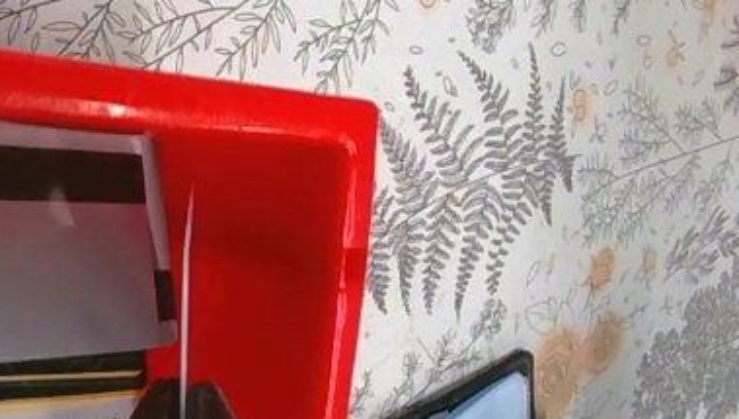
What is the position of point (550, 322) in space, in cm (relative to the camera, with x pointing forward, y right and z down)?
(39.3, 7.8, 5.1)

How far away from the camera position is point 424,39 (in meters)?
0.31

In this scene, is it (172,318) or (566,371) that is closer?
(172,318)

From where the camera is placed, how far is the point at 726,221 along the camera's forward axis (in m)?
0.51

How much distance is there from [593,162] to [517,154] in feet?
0.19

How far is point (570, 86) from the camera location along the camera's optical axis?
0.38 meters

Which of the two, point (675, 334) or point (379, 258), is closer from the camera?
point (379, 258)

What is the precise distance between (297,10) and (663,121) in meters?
0.24

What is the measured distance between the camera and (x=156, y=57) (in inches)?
9.04

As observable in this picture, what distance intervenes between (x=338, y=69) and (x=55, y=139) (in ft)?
0.38

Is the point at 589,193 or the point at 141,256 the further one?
the point at 589,193

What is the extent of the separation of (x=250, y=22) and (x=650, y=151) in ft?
0.82

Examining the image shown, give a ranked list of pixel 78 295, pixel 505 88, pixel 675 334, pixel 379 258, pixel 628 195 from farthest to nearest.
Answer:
pixel 675 334 → pixel 628 195 → pixel 505 88 → pixel 379 258 → pixel 78 295

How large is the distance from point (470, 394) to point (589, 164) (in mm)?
120

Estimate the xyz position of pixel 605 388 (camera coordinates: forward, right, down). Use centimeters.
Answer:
(43.8, 11.4, 9.0)

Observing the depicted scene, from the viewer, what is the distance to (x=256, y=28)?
0.25 meters

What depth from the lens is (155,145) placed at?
206 millimetres

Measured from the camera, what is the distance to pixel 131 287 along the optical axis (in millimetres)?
202

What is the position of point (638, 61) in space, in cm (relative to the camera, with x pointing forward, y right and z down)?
(41.6, 11.7, -6.6)

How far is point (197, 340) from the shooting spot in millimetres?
208

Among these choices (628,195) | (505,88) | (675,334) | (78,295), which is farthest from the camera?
(675,334)

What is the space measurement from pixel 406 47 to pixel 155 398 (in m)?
0.20

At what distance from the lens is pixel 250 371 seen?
0.20m
